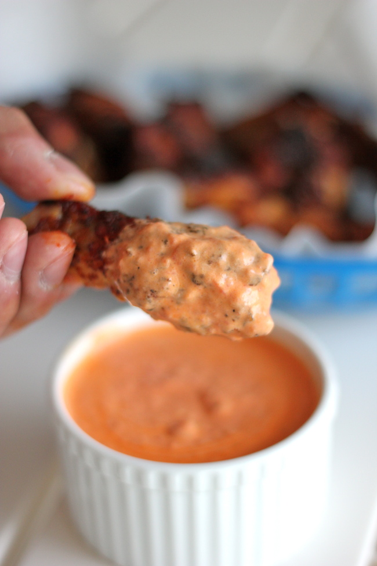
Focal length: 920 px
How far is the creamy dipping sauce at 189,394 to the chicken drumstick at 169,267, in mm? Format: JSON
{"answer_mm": 71}
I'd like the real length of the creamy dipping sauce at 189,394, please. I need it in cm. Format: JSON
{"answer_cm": 8.7}
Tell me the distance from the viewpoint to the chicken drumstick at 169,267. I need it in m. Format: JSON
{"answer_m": 0.260}
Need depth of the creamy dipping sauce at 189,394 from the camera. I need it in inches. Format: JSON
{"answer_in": 12.5}
